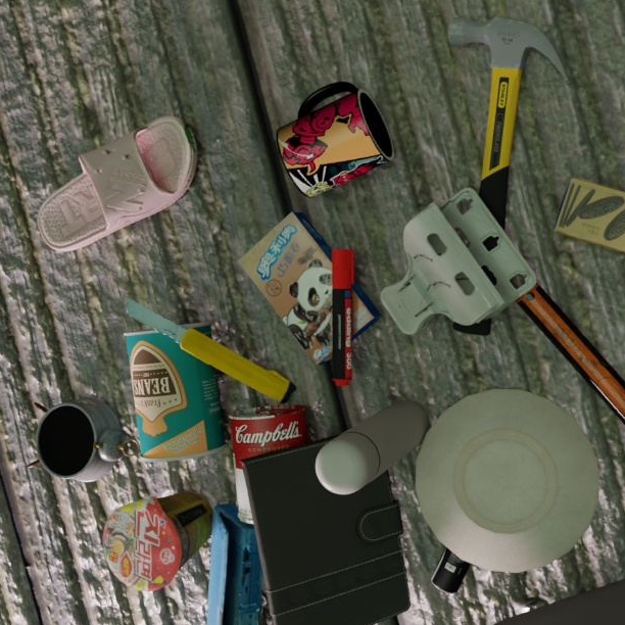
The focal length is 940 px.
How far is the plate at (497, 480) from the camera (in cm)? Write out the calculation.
Edges: (415, 484), (600, 484)
True span across the line of sight ~ 19.0 cm
Span in the image = 600 - 415 = 185 px
Depth = focal length * true span / span in the image = 940 * 19.0 / 185 = 96.5 cm
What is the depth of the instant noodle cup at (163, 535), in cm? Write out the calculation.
Edges: (101, 535), (210, 535)
True span across the line of sight ~ 12.6 cm
Span in the image = 210 - 101 = 109 px
Depth = focal length * true span / span in the image = 940 * 12.6 / 109 = 108.7 cm
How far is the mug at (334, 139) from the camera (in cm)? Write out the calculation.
Edges: (281, 160), (381, 115)
True span across the line of sight ~ 11.7 cm
Span in the image = sqrt((381 - 281)**2 + (160 - 115)**2) = 110 px
Depth = focal length * true span / span in the image = 940 * 11.7 / 110 = 100.0 cm
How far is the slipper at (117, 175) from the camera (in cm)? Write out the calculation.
Edges: (36, 223), (195, 147)
True span across the line of sight ~ 20.7 cm
Span in the image = sqrt((195 - 36)**2 + (223 - 147)**2) = 176 px
Depth = focal length * true span / span in the image = 940 * 20.7 / 176 = 110.6 cm
